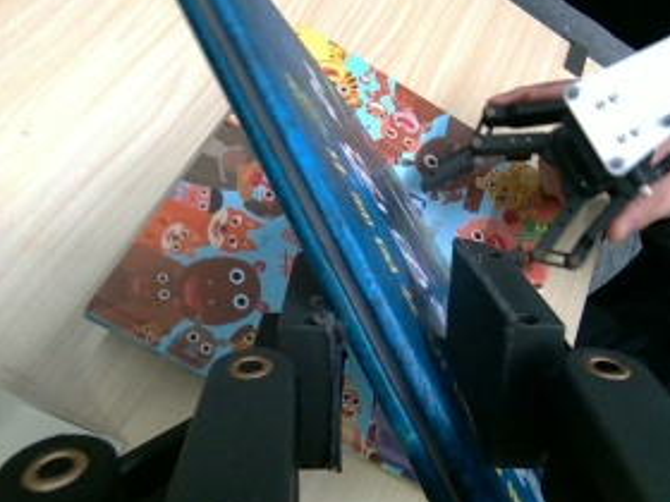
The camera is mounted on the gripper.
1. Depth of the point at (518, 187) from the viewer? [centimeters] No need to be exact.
41 cm
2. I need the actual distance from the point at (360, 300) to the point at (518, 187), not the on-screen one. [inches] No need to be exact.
14 in
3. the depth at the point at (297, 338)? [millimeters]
79 mm
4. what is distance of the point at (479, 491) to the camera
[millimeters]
74 mm
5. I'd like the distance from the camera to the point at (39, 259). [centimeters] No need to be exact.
32 cm
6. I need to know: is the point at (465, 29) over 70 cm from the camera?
No
